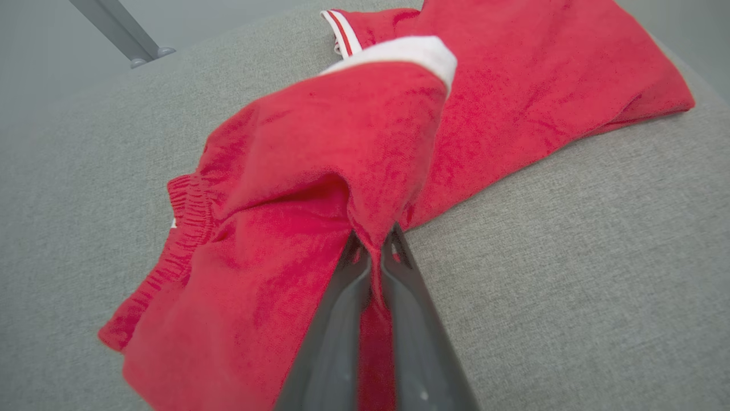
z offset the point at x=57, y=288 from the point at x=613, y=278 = 41 millimetres.
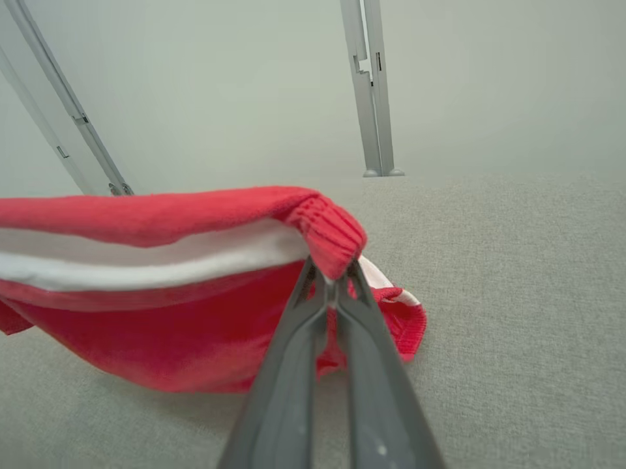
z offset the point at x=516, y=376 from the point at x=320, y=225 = 112 millimetres.
